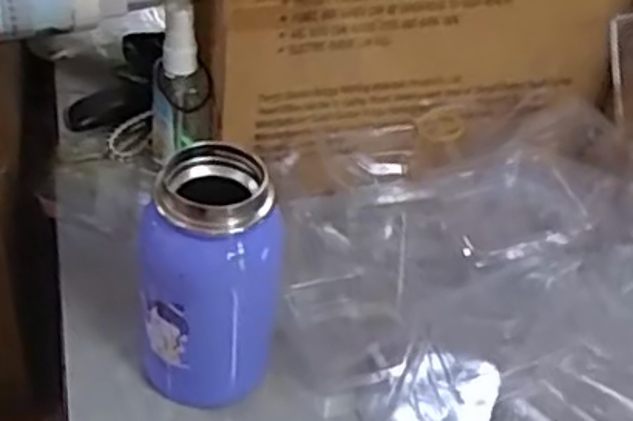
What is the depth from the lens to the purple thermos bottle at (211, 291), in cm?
46.4
